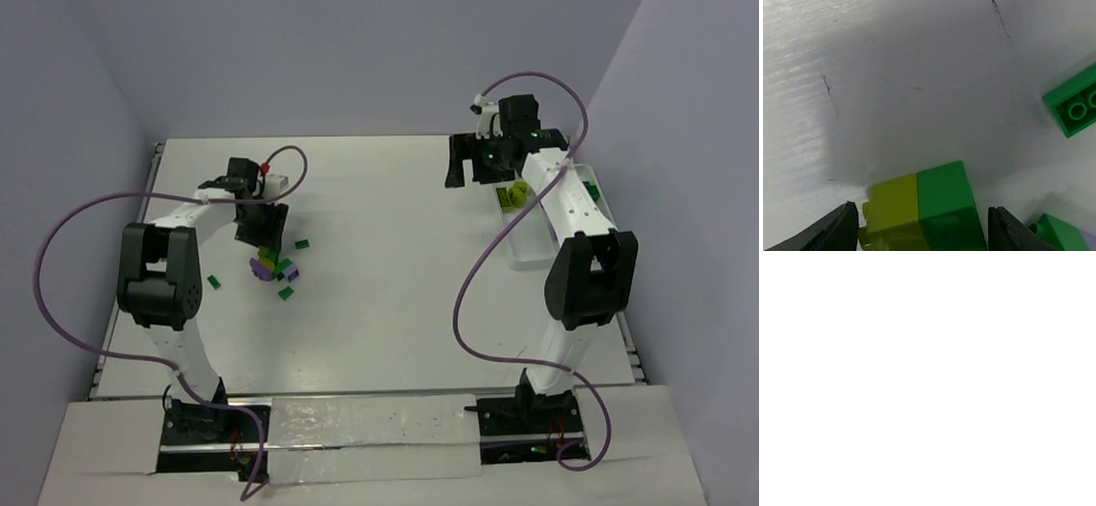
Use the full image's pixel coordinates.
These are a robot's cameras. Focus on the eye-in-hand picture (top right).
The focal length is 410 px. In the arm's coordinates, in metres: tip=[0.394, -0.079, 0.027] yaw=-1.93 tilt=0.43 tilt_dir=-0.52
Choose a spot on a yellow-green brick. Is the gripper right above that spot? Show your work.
Yellow-green brick: at (896, 235)
Where the gripper would land: (921, 212)
Offset right in the picture: about -0.009 m
Offset up in the picture: about -0.004 m
Picture right, in the arm's axes = (cos(yaw), sin(yaw)) = (cos(-1.93), sin(-1.93)) = (-0.352, -0.936)
Picture up, in the arm's axes = (-sin(yaw), cos(yaw)) = (0.936, -0.352)
Move = offset right * picture right + offset up * picture up = -0.009 * (-0.352, -0.936) + (-0.004) * (0.936, -0.352) = (-0.001, 0.010) m
New position = tip + move = (0.394, -0.079) + (-0.001, 0.010) = (0.393, -0.069) m
Length of the move = sqrt((-0.001)^2 + 0.010^2) = 0.010 m
Lined up (within 0.02 m)? 0.010 < 0.02, so yes
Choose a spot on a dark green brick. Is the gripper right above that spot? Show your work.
Dark green brick: at (955, 229)
Where the gripper would land: (921, 212)
Offset right in the picture: about 0.011 m
Offset up in the picture: about -0.001 m
Picture right, in the arm's axes = (cos(yaw), sin(yaw)) = (cos(-1.93), sin(-1.93)) = (-0.352, -0.936)
Picture up, in the arm's axes = (-sin(yaw), cos(yaw)) = (0.936, -0.352)
Move = offset right * picture right + offset up * picture up = 0.011 * (-0.352, -0.936) + (-0.001) * (0.936, -0.352) = (-0.005, -0.010) m
New position = tip + move = (0.394, -0.079) + (-0.005, -0.010) = (0.389, -0.089) m
Length of the move = sqrt((-0.005)^2 + (-0.010)^2) = 0.011 m
Lined up (within 0.02 m)? 0.011 < 0.02, so yes
